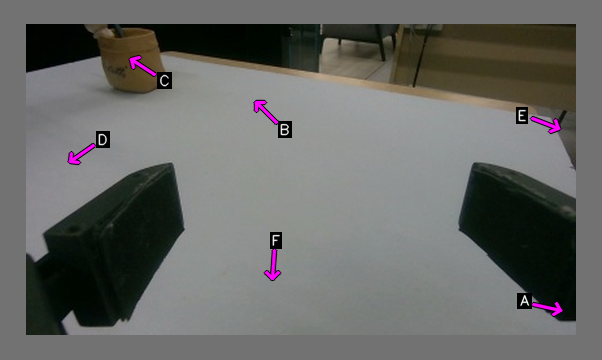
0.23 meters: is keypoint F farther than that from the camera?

No.

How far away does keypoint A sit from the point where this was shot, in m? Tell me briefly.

The camera is separated from keypoint A by 0.062 meters.

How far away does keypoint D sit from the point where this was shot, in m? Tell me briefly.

Keypoint D is at a depth of 0.275 meters.

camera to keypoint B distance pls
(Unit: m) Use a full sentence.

The distance from the camera to keypoint B comes out to 0.394 meters.

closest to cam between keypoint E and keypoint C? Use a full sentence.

Of keypoint E and keypoint C, the lower depth value goes to keypoint C.

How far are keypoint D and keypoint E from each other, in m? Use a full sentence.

The distance of keypoint D from keypoint E is about 2.457 meters.

